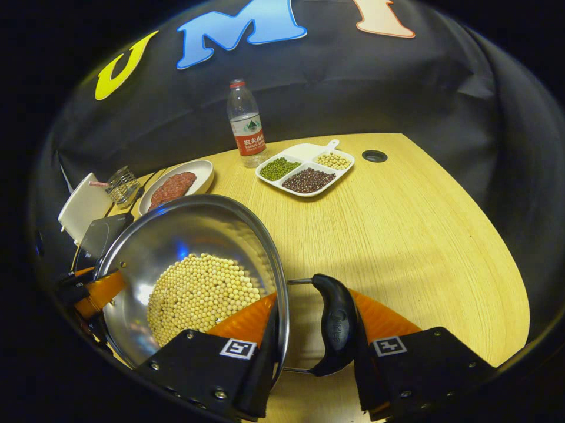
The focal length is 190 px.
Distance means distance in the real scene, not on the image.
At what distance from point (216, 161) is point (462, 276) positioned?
1.894 ft

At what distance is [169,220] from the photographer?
0.705 ft

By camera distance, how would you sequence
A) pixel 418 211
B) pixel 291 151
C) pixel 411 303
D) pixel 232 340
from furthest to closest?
pixel 291 151, pixel 418 211, pixel 411 303, pixel 232 340

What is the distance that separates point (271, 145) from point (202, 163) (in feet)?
0.619

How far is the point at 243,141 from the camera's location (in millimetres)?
357

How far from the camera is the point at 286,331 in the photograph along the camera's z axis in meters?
0.086

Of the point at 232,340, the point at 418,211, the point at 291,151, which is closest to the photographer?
the point at 232,340

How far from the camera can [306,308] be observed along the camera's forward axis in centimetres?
16.4

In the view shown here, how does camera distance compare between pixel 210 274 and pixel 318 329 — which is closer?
pixel 318 329

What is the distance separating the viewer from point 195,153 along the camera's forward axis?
525mm

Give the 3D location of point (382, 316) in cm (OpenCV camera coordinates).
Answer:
(5.5, 6.9, 8.0)

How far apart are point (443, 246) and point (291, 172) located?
0.889 feet

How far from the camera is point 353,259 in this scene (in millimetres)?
193

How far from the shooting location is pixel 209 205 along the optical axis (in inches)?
7.74

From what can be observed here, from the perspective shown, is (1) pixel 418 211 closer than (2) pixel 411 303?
No

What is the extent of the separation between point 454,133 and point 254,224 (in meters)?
0.587

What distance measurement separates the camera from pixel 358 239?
0.690 feet

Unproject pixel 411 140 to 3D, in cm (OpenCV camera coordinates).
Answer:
(35.9, -24.1, 41.2)

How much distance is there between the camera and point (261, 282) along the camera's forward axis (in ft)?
0.579

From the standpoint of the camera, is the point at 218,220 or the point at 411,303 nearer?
the point at 411,303

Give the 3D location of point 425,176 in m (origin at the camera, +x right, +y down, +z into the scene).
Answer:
(0.253, -0.075, 0.263)

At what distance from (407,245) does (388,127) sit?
41.2 cm

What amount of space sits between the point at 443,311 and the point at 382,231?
137 millimetres
